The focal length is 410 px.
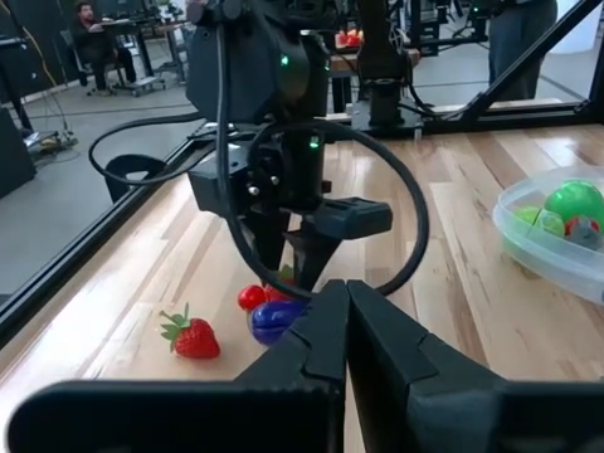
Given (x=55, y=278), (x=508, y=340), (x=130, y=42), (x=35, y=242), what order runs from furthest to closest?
(x=130, y=42) > (x=35, y=242) > (x=55, y=278) > (x=508, y=340)

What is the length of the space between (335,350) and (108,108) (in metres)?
5.224

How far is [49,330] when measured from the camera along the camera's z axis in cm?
36.7

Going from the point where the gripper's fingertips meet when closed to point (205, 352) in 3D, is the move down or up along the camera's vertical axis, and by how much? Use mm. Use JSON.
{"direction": "down", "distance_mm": 77}

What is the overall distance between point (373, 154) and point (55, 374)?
52.1 centimetres

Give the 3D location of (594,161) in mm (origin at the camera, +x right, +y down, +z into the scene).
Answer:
(406, -90, 548)

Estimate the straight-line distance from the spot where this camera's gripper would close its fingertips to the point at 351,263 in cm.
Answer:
29.4

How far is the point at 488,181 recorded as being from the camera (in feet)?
1.737

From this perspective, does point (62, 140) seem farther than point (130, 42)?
No

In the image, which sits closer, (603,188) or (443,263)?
(443,263)

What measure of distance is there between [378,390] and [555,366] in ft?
0.878

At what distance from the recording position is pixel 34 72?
161.07 inches

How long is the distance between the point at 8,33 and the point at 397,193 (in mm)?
4745

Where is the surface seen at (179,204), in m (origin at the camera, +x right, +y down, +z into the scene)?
(-0.165, -0.030, 0.556)

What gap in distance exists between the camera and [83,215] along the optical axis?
107.36 inches

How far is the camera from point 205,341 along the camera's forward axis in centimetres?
31.6

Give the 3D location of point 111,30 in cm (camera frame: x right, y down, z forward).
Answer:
(-201.4, -207.0, 436.4)

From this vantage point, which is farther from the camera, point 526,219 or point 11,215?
point 11,215

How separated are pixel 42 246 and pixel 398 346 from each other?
2836 mm

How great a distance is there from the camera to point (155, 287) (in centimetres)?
40.1

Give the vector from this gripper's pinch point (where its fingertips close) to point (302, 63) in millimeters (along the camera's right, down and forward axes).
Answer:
(-13, -121, 144)

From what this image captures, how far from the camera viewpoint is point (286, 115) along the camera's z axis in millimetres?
264

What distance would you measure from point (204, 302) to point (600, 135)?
25.86 inches

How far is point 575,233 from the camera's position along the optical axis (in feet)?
1.176

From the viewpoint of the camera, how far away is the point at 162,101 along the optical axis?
4642 mm

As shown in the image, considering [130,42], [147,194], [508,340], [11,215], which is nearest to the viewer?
[508,340]

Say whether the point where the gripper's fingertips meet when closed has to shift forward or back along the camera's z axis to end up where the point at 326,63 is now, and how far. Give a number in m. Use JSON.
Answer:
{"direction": "forward", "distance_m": 0.160}
